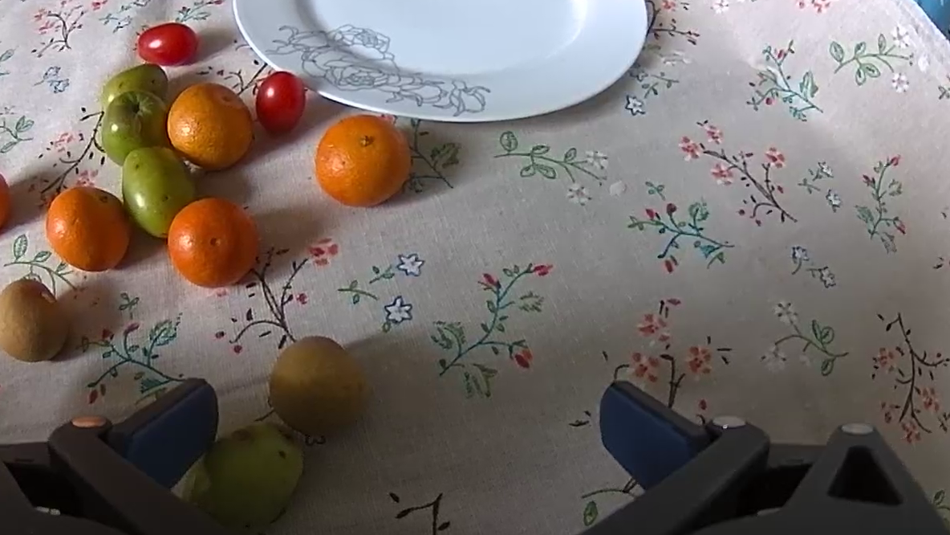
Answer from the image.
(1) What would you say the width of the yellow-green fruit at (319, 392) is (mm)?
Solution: ~28 mm
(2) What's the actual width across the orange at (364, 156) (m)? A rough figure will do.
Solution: ~0.03 m
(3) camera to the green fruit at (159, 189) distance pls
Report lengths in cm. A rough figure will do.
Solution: ~20 cm
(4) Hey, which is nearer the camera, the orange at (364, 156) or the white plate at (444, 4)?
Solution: the orange
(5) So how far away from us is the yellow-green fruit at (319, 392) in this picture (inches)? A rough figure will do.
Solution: ~6 in
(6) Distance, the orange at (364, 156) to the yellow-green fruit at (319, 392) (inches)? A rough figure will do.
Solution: ~3 in
